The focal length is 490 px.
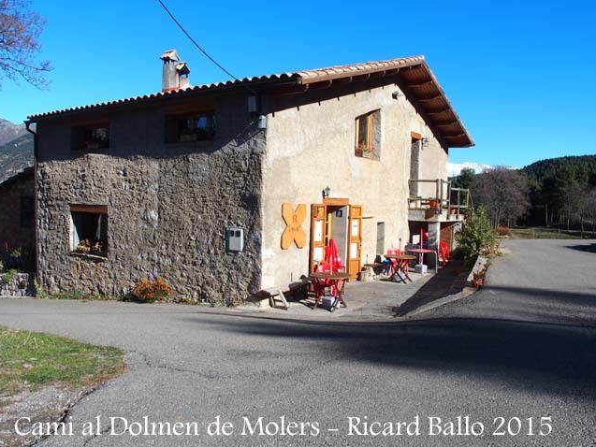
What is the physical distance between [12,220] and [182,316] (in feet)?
37.4

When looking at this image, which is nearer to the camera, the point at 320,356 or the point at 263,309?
the point at 320,356

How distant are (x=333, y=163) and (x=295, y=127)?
169 cm

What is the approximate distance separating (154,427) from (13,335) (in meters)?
4.08

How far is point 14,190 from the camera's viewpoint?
1702 centimetres

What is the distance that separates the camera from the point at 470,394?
4173mm

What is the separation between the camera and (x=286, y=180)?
33.0ft

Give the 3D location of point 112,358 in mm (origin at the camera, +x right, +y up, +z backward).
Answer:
(-2033, -1483, -5447)

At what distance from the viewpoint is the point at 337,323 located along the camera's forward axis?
831 cm

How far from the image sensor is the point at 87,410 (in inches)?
155

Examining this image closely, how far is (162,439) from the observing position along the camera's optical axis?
3.45 metres

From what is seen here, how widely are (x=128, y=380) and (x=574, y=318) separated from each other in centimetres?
634

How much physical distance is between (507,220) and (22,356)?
172 ft

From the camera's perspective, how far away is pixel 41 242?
13971 millimetres

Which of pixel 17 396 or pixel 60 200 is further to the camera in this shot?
pixel 60 200

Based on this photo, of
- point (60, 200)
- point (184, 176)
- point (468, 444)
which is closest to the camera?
point (468, 444)

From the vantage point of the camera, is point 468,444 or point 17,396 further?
point 17,396

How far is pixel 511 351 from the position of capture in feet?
18.1

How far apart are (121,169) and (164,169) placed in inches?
62.7

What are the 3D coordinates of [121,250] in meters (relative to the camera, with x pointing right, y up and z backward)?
(-4.31, -0.65, -12.04)

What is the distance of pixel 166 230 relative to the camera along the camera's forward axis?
36.4ft

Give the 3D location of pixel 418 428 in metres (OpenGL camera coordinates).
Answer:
(0.87, -1.49, -3.55)

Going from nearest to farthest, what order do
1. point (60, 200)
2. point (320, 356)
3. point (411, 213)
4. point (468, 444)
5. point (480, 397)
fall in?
point (468, 444), point (480, 397), point (320, 356), point (60, 200), point (411, 213)
